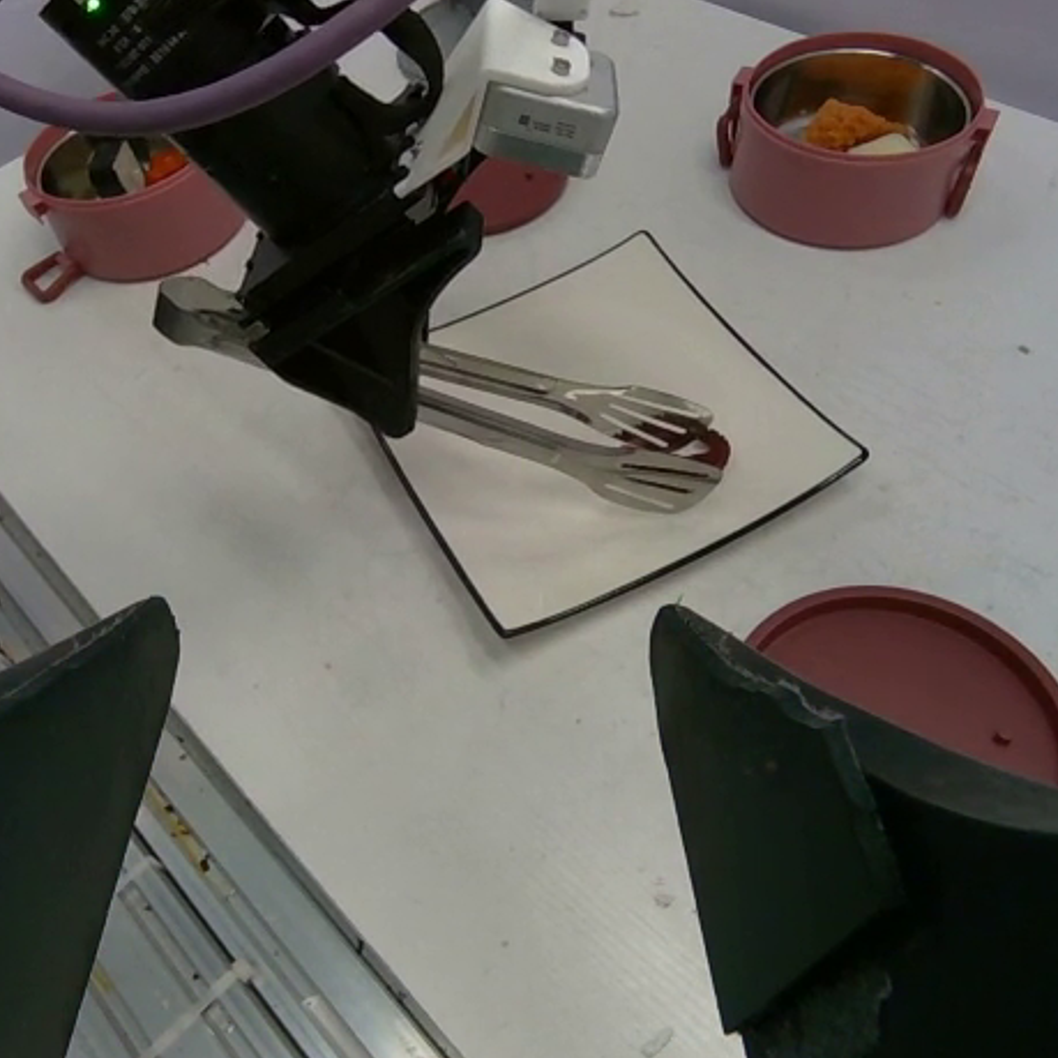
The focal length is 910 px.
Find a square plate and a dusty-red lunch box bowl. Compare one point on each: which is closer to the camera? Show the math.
Square plate: at (531, 540), depth: about 47.1 cm
Dusty-red lunch box bowl: at (824, 199), depth: about 55.6 cm
Comparison: 47.1 < 55.6
Closer to the camera: square plate
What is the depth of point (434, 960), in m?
0.370
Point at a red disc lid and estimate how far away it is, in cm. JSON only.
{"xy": [904, 655], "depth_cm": 41.5}
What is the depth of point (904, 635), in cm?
42.1
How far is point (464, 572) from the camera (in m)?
0.453
